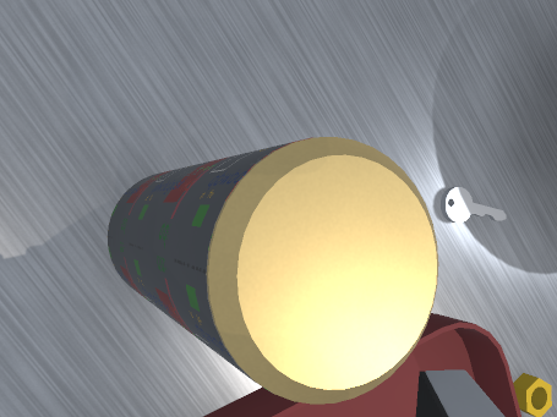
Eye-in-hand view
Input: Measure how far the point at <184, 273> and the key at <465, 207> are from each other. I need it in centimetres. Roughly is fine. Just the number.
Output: 22
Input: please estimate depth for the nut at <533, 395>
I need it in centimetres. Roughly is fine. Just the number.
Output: 32
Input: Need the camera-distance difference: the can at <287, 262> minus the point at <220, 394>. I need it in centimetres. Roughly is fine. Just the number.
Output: -14
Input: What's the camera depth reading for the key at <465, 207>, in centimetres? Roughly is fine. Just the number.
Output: 29
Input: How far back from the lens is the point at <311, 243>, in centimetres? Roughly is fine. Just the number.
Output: 10
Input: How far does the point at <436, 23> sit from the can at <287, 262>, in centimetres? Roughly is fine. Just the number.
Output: 23
